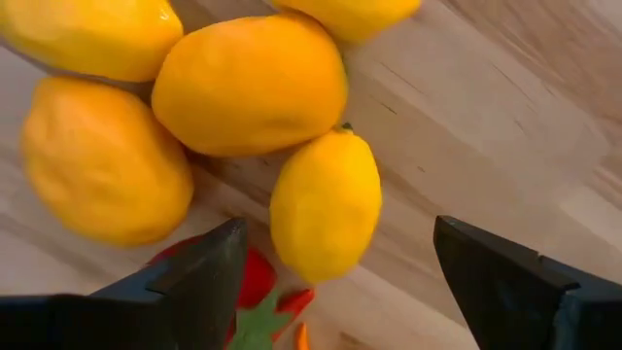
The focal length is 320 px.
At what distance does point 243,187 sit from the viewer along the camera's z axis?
17.1 cm

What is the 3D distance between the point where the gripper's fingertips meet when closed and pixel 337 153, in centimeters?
3.0

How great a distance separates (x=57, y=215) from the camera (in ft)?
0.416

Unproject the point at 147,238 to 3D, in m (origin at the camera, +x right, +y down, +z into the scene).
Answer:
(-0.072, 0.027, 0.134)

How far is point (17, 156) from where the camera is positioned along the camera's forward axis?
17.1 centimetres

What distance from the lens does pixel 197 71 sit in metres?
0.110

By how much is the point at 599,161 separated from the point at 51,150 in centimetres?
24.7

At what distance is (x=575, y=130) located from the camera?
0.514 ft

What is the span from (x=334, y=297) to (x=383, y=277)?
0.031m

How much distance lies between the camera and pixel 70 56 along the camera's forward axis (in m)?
0.113

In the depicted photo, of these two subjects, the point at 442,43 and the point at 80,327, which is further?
the point at 442,43

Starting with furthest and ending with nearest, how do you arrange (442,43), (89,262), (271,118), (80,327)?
(89,262), (442,43), (271,118), (80,327)

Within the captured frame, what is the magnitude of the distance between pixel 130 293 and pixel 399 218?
13.9cm

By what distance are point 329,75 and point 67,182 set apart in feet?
0.347

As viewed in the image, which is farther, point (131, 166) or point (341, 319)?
point (341, 319)

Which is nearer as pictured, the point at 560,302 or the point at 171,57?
the point at 560,302

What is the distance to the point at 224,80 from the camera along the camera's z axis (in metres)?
0.108

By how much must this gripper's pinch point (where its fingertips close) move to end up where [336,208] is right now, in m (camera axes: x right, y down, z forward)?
(-0.003, -0.006, 0.012)

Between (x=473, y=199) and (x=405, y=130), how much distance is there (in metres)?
0.053

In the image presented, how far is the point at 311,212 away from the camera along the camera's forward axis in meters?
0.122

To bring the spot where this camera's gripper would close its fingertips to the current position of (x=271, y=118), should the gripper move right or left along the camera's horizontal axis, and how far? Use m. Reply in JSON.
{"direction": "left", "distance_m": 0.026}

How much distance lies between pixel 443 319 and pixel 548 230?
0.078 metres

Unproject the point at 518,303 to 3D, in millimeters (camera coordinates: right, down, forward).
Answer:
(44, 28, 69)

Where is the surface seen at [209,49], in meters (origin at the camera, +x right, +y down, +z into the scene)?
(-0.037, -0.044, 0.110)

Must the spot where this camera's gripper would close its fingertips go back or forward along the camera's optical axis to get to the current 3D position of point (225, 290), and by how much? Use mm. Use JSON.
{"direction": "back", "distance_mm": 23}

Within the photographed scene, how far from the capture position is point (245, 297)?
14.6cm

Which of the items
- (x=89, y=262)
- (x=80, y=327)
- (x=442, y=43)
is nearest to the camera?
(x=80, y=327)
